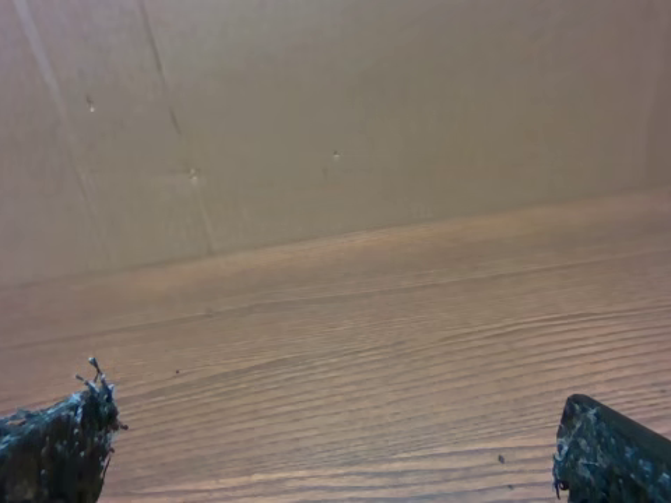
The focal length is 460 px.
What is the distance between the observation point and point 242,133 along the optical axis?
578 millimetres

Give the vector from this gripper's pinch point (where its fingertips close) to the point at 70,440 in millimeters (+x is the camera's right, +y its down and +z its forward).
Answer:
(-47, -1, -15)

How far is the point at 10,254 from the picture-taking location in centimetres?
64.6

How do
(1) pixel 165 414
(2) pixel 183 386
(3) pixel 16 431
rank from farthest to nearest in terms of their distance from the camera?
(2) pixel 183 386 → (1) pixel 165 414 → (3) pixel 16 431

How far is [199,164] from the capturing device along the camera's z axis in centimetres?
59.4

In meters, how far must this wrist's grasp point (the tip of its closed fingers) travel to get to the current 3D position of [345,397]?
0.269

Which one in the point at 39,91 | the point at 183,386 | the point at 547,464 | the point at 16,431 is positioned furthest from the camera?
the point at 39,91

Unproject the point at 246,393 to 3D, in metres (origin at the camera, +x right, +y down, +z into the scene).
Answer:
(-0.073, 0.117, 0.375)

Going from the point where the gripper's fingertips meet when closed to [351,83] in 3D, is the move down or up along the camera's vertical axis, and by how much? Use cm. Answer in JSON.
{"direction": "up", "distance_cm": 24.0}

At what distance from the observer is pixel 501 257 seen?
505mm

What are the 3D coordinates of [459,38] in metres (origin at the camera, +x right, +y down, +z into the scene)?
(0.146, -0.252, 0.531)

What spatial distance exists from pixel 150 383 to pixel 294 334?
0.136 metres

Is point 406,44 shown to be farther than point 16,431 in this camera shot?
Yes

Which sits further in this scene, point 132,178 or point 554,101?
point 132,178

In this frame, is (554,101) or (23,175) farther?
(23,175)

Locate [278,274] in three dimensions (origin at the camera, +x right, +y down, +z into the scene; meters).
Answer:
(-0.069, 0.028, 0.559)

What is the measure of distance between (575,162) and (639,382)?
0.364 metres

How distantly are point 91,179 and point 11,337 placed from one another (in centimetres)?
21.6

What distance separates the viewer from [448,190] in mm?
610

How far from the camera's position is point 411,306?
44.9cm

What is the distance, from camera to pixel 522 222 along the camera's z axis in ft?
1.891

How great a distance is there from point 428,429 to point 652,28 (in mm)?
541

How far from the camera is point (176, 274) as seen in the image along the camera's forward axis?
2.000ft

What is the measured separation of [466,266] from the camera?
501 mm

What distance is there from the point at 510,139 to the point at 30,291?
2.261 ft

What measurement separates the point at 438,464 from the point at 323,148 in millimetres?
410

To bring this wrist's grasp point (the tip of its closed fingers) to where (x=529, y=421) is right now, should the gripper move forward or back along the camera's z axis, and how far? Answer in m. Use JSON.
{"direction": "forward", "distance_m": 0.208}
